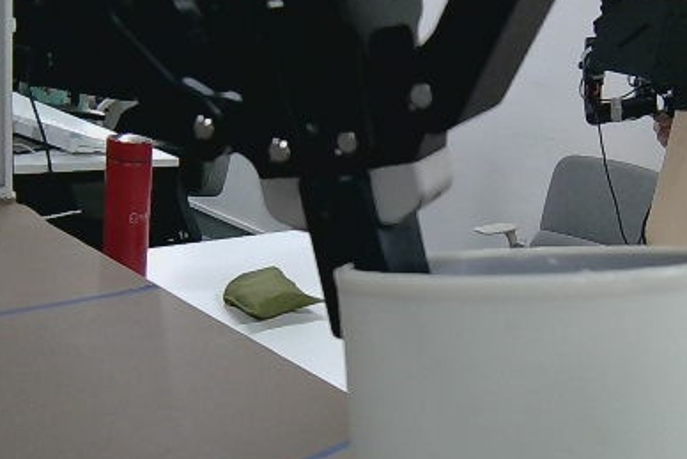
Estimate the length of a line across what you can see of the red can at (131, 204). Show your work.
True span ≈ 6.7 cm
Edges: (103, 203), (150, 205)
Apparent span = √((150 - 103)² + (205 - 203)²) = 47 px
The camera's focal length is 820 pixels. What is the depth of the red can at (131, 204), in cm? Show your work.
Depth = focal length × true span / apparent span = 820 × 6.7 / 47 = 116.9 cm
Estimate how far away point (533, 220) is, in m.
2.906
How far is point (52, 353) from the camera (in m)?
0.805
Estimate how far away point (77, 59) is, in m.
0.188
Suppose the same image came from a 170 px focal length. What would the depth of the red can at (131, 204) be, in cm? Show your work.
Depth = focal length × true span / apparent span = 170 × 6.7 / 47 = 24.2 cm
